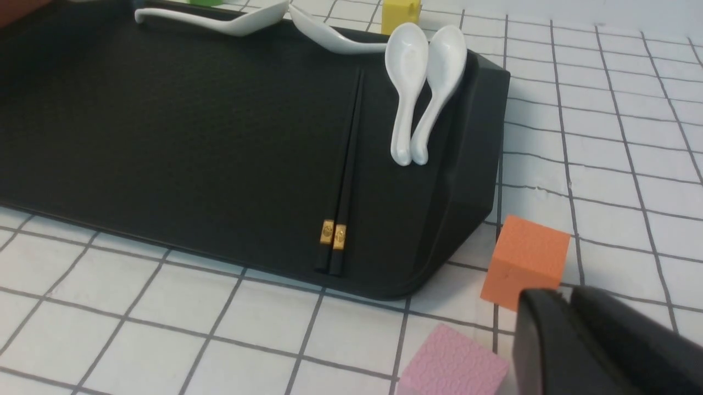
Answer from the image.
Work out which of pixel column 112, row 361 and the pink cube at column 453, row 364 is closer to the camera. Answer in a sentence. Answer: Looking at pixel column 112, row 361 and the pink cube at column 453, row 364, what sits nearer the lens is the pink cube at column 453, row 364.
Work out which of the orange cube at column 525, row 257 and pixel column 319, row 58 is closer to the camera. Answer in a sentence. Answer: Looking at the orange cube at column 525, row 257 and pixel column 319, row 58, what sits nearer the lens is the orange cube at column 525, row 257.
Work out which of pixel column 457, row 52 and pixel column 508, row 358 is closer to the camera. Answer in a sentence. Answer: Looking at pixel column 457, row 52 and pixel column 508, row 358, what sits nearer the lens is pixel column 508, row 358.
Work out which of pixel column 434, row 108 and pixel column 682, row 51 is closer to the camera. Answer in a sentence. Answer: Looking at pixel column 434, row 108 and pixel column 682, row 51, what sits nearer the lens is pixel column 434, row 108.
